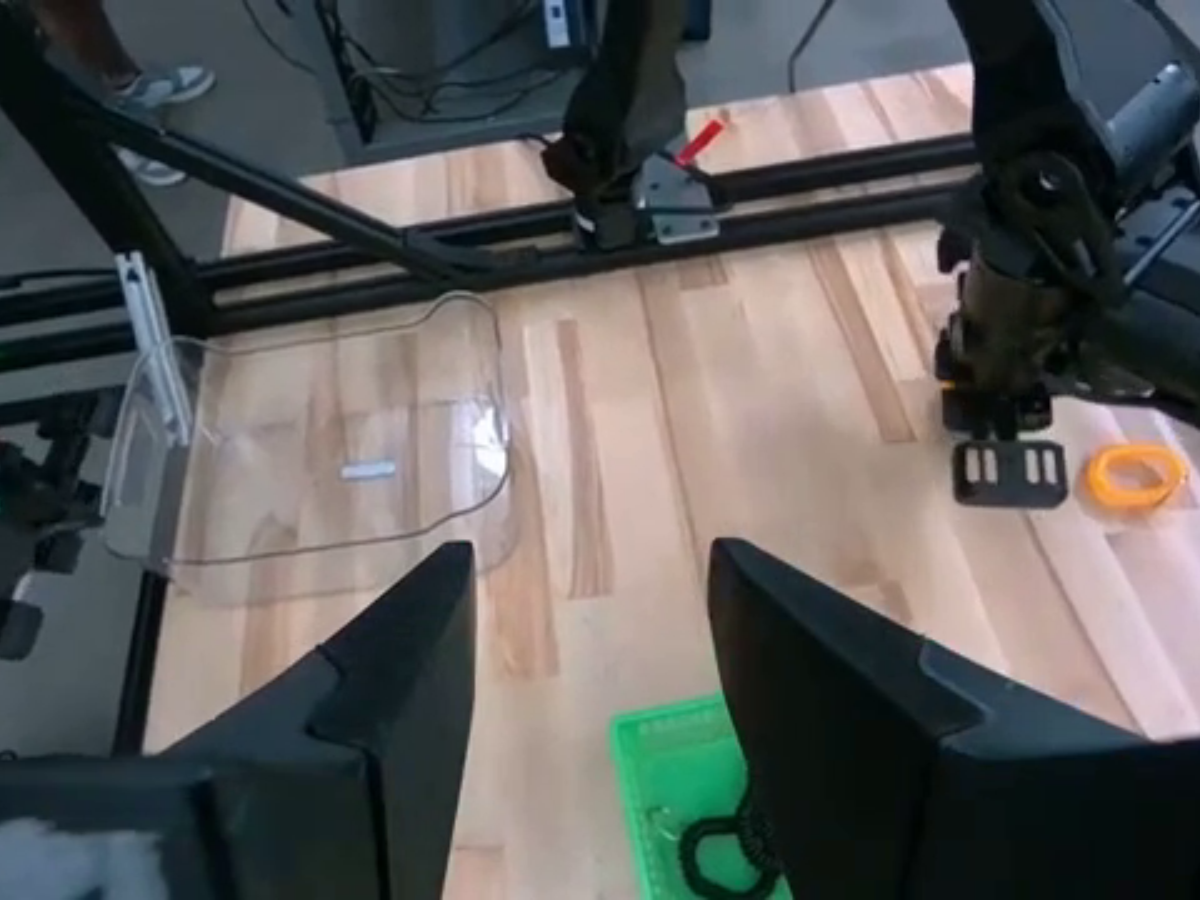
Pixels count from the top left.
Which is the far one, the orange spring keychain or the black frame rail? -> The black frame rail
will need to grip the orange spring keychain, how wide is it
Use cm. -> 6.0 cm
